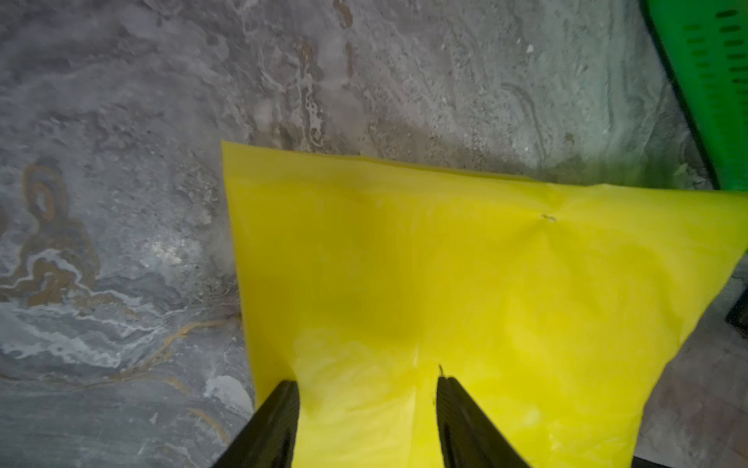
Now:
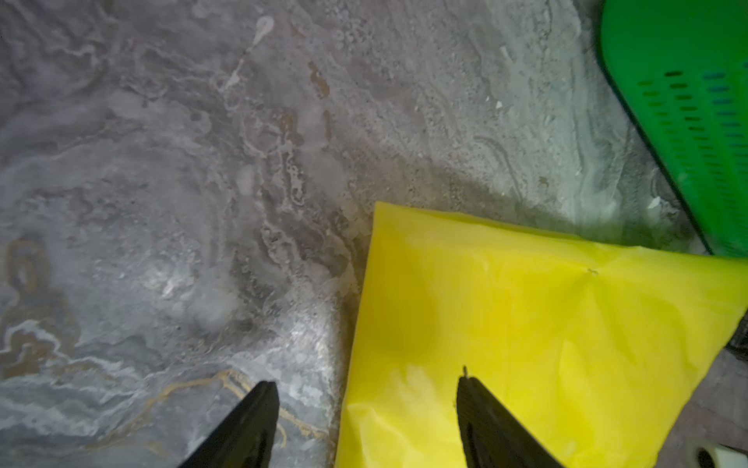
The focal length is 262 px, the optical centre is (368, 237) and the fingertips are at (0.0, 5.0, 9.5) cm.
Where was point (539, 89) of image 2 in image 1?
[574, 34]
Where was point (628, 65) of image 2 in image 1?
[674, 6]
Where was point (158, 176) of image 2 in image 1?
[174, 104]
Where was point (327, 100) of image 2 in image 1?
[350, 31]
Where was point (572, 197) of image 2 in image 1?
[597, 158]
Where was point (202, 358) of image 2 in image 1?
[219, 299]
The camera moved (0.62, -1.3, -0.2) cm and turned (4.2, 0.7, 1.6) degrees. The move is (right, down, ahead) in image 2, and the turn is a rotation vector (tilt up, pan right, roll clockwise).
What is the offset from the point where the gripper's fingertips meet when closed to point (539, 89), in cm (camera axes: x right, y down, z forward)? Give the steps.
In image 1: (574, 34)
Lens distortion: small
Without the rotation = (574, 34) rotated by (-4.2, -0.7, -1.6) degrees = (553, 60)
Disparity in y = 60 - 89 = -29 px
Pixels from centre = 60 - 237 = -177 px
Depth = (focal length * move down - pixels from centre * move ahead) / disparity = (262 * (-1.3) - (-177) * (-0.2)) / (-29) = (-340.6 - 35.4) / (-29) = -376 / (-29) = 13.0 cm
Right of the camera ≈ 8.5 cm
Down from the camera ≈ -6.9 cm
From the fingertips = (right, down, depth) - fingertips = (8.5, -6.9, 13.0) - (0.0, 5.0, 9.5) = (8.5, -11.9, 3.5) cm
Is that point where the fingertips would close? no
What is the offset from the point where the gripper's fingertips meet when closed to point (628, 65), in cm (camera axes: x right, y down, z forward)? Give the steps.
In image 1: (674, 6)
Lens distortion: small
Without the rotation = (674, 6) rotated by (-4.2, -0.7, -1.6) degrees = (643, 33)
Disparity in y = 33 - 65 = -32 px
Pixels from centre = 33 - 237 = -204 px
Depth = (focal length * move down - pixels from centre * move ahead) / disparity = (262 * (-1.3) - (-204) * (-0.2)) / (-32) = (-340.6 - 40.8) / (-32) = -381.4 / (-32) = 11.9 cm
Right of the camera ≈ 11.8 cm
Down from the camera ≈ -7.3 cm
From the fingertips = (right, down, depth) - fingertips = (11.8, -7.3, 11.9) - (0.0, 5.0, 9.5) = (11.8, -12.3, 2.4) cm
Is that point where the fingertips would close? no
